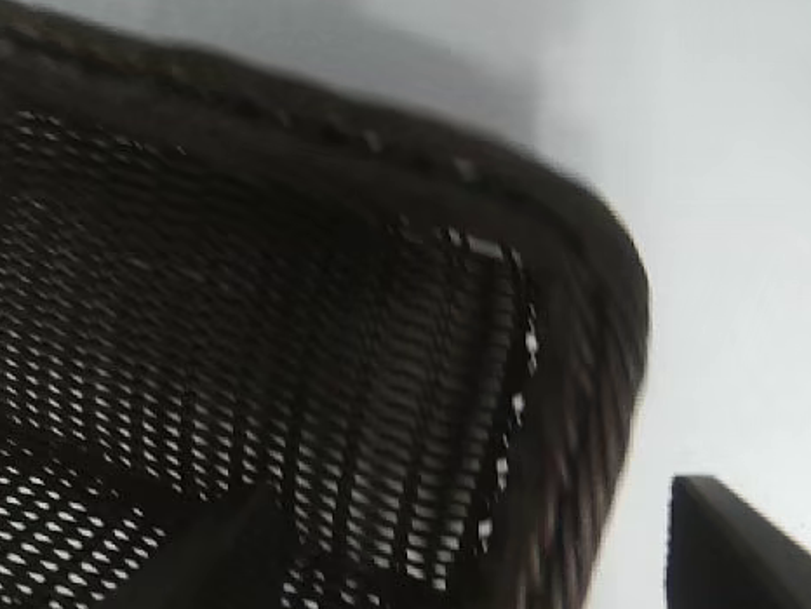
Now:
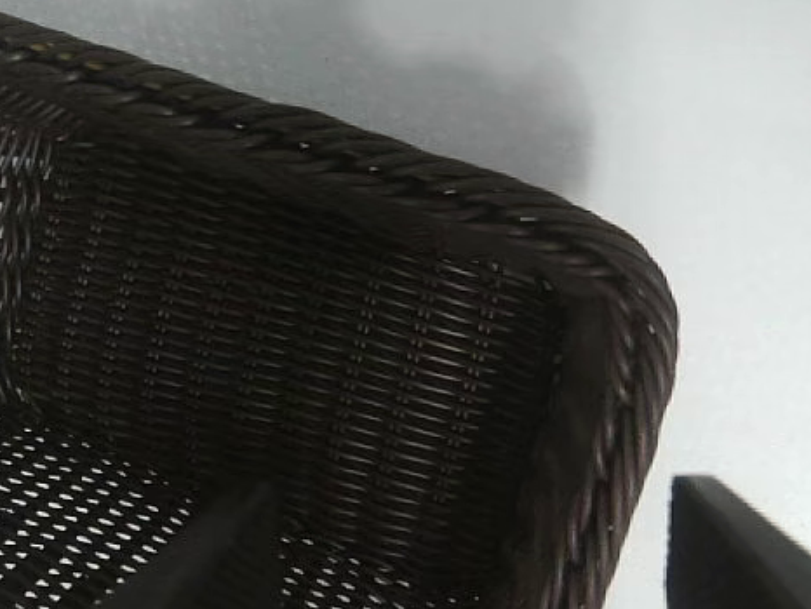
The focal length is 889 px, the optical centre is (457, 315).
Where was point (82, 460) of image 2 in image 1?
[23, 469]
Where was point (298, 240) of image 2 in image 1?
[245, 220]
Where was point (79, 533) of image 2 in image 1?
[11, 551]
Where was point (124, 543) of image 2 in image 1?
[62, 562]
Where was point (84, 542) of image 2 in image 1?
[17, 561]
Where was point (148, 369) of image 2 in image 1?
[89, 368]
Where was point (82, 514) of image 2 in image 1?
[17, 529]
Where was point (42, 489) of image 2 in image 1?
out of view
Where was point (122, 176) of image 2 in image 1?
[52, 155]
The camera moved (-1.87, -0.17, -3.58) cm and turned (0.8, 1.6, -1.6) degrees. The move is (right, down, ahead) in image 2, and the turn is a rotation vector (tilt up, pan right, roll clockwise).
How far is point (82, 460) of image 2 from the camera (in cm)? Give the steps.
Match in image 1: (23, 469)
Lens distortion: small
With the camera's turn undone = (23, 469) rotated by (-0.8, -1.6, 1.6) degrees = (-14, 471)
Shift in x = -14 − 82 = -96 px
Pixels from centre = -14 − 457 = -471 px
Depth = (focal length × move right − pixels from centre × move ahead) ÷ shift = (889 × (-1.87) − (-471) × (-3.58)) ÷ (-96) = (-1662.43 − 1686.18) ÷ (-96) = -3348.61 ÷ (-96) = 34.9 cm
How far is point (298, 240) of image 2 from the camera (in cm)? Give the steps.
Match in image 1: (245, 220)
Lens distortion: small
With the camera's turn undone = (245, 220) rotated by (-0.8, -1.6, 1.6) degrees = (221, 226)
Shift in x = 221 − 298 = -77 px
Pixels from centre = 221 − 457 = -236 px
Depth = (focal length × move right − pixels from centre × move ahead) ÷ shift = (889 × (-1.87) − (-236) × (-3.58)) ÷ (-77) = (-1662.43 − 844.88) ÷ (-77) = -2507.31 ÷ (-77) = 32.6 cm
